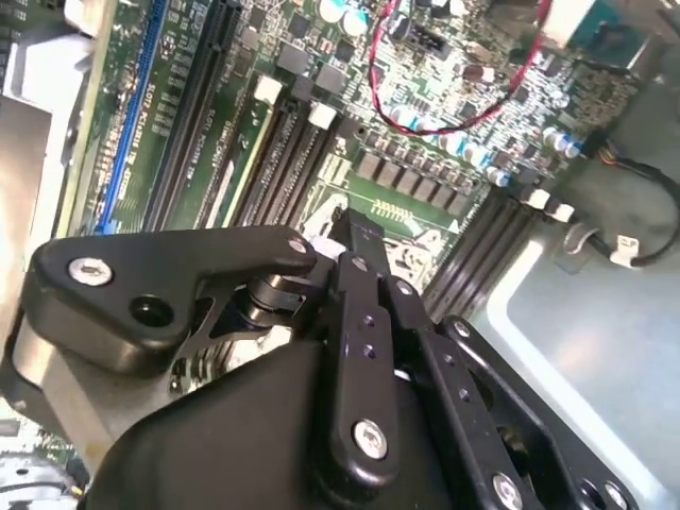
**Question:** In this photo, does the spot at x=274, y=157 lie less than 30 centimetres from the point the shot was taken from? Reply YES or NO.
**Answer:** YES.

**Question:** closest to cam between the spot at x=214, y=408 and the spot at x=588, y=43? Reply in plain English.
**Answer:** That's the spot at x=214, y=408.

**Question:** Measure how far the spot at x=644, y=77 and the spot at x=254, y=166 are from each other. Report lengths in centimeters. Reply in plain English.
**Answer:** Best guess: 16.0 centimetres.

